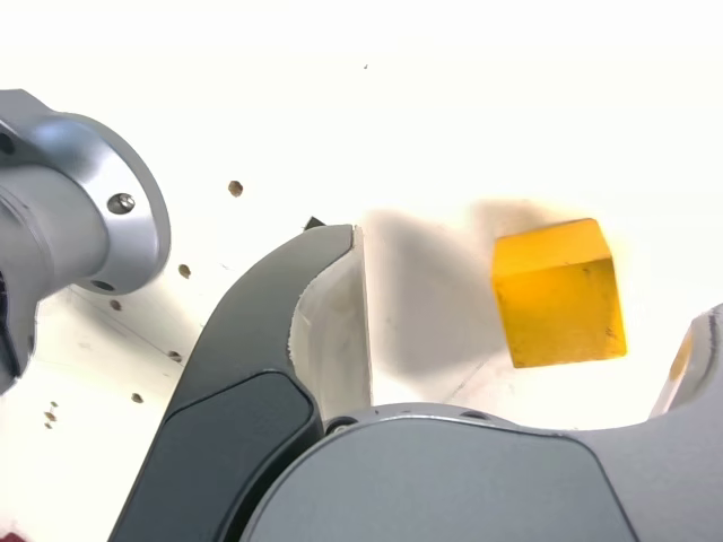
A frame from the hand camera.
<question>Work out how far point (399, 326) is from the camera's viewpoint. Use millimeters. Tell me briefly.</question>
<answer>Approximately 229 millimeters.</answer>
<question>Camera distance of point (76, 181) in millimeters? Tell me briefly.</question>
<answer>218 millimeters from the camera.</answer>
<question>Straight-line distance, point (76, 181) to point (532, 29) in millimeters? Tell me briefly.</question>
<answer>Just about 217 millimeters.</answer>
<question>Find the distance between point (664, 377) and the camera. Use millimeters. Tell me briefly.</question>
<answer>198 millimeters from the camera.</answer>
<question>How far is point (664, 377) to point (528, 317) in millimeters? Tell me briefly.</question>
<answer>Close to 90 millimeters.</answer>
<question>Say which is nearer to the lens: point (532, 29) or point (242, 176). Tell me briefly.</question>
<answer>Point (532, 29), I think.</answer>
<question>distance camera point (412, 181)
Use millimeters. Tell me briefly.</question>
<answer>About 194 millimeters from the camera.</answer>
